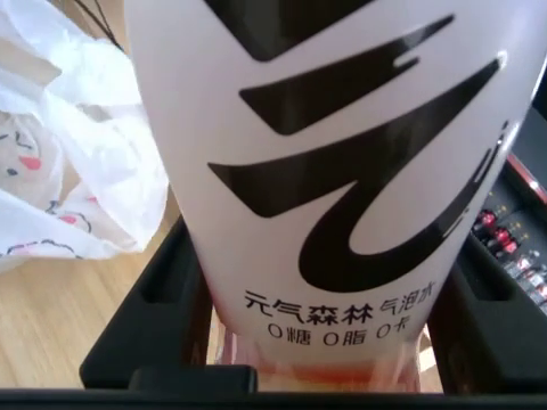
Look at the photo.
1. Of the bottle at (x=345, y=148) and the point at (x=419, y=306), which lies nearer to the camera?
[A] the point at (x=419, y=306)
[B] the bottle at (x=345, y=148)
[B]
2. Is the point at (x=367, y=208) further back in the scene than the point at (x=79, y=18)?
[A] No
[B] Yes
[A]
3. Camera-to-point at (x=434, y=296) range?
[A] 11.9 centimetres
[B] 8.2 centimetres
[C] 17.3 centimetres
[B]
4. How far away from the viewer does the point at (x=385, y=65) sit?
[A] 4.5 centimetres
[B] 2.0 centimetres
[A]
